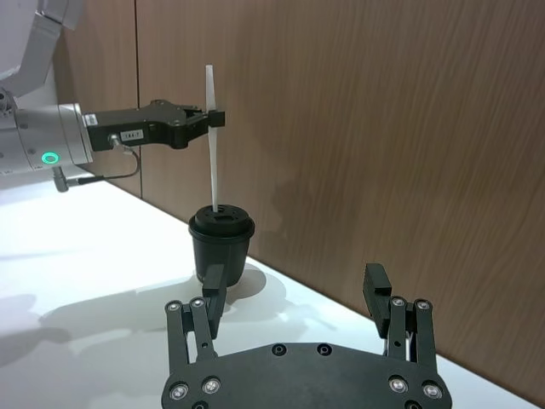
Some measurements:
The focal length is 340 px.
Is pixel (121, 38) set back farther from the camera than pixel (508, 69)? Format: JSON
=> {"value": true}
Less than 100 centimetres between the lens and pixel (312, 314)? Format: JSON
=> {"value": true}
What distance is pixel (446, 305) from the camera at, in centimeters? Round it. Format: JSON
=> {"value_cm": 39}
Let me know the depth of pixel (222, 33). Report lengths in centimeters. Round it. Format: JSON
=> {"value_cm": 48}
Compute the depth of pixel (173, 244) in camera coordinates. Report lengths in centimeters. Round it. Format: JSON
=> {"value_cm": 57}
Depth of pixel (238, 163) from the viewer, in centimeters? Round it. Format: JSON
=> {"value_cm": 53}
